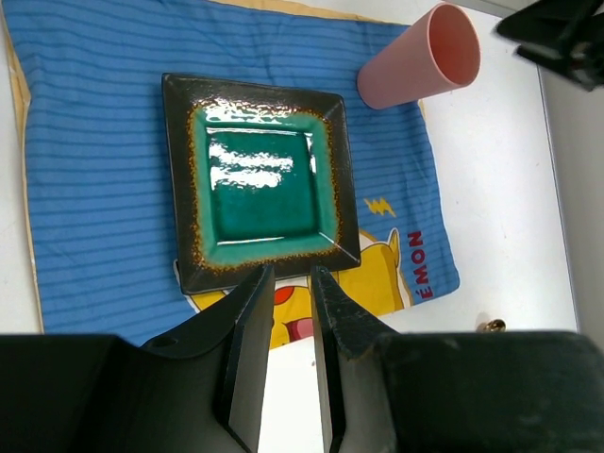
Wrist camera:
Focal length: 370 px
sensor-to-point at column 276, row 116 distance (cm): 40.1
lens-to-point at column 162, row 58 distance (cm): 35.6
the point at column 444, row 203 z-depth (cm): 54.2
